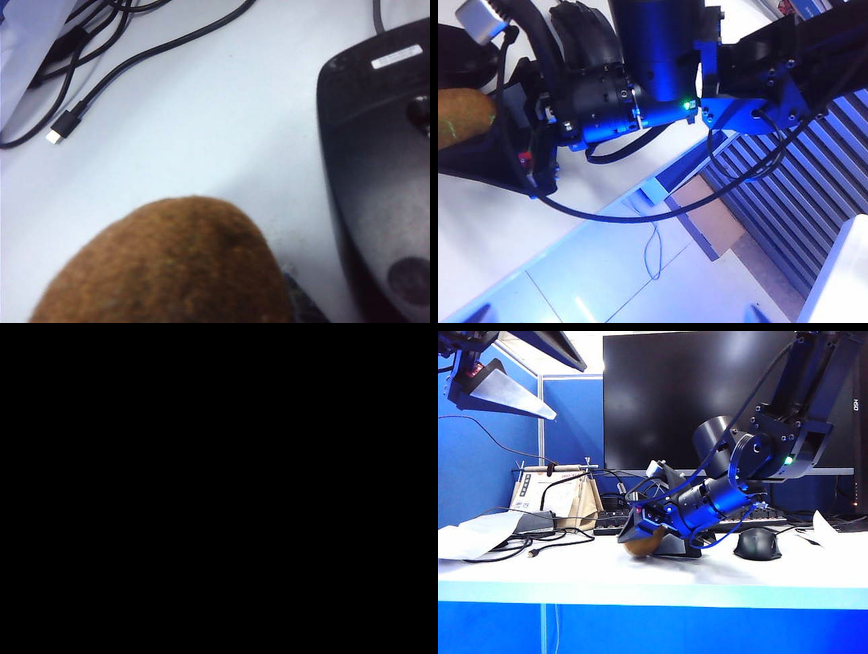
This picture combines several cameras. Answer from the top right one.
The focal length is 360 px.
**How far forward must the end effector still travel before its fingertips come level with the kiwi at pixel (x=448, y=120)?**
6.7 in or so.

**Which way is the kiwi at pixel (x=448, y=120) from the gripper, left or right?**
Should be left.

